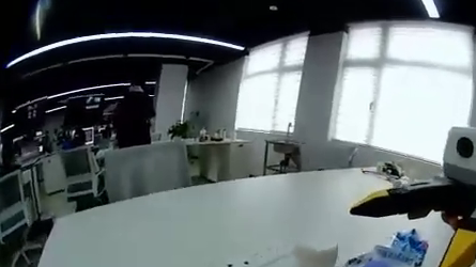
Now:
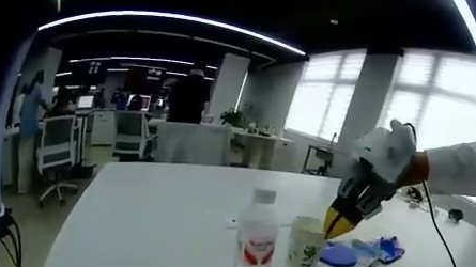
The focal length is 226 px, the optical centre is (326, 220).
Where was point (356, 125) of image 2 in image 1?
[310, 110]
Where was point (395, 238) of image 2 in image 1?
[414, 231]
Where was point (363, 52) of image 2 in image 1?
[305, 36]
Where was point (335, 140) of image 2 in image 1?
[291, 130]
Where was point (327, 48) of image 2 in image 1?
[267, 38]
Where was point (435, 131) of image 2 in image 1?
[395, 103]
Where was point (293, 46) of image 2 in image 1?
[232, 43]
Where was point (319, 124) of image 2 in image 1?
[271, 117]
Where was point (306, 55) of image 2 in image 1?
[245, 49]
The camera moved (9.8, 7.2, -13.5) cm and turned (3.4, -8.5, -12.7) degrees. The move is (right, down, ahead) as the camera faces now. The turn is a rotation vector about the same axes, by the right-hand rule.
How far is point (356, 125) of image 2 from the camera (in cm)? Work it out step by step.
Same point in image 1: (310, 110)
Lens distortion: too large to triangulate
Depth ≈ 313.3 cm
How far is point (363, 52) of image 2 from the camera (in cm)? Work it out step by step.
Same point in image 1: (305, 36)
Lens distortion: too large to triangulate
Depth ≈ 298.9 cm
